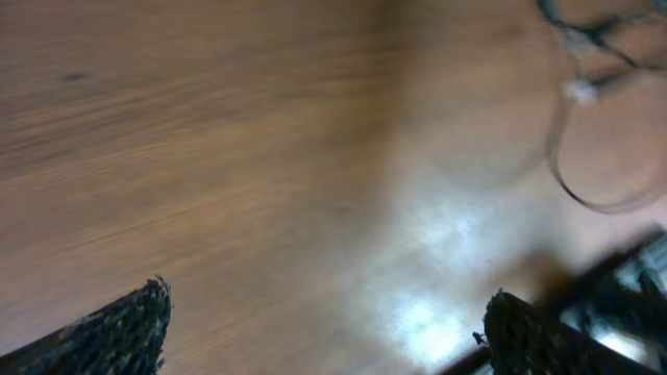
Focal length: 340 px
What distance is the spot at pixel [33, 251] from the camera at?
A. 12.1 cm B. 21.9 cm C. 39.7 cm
B
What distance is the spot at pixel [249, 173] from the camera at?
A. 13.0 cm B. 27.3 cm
B
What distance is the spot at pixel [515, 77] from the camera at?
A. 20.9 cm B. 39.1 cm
B
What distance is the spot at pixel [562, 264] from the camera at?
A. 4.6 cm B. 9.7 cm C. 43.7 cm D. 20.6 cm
C
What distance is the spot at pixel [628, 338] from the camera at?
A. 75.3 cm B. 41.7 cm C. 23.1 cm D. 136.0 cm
B
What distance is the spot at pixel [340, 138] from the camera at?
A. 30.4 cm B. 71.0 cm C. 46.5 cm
A
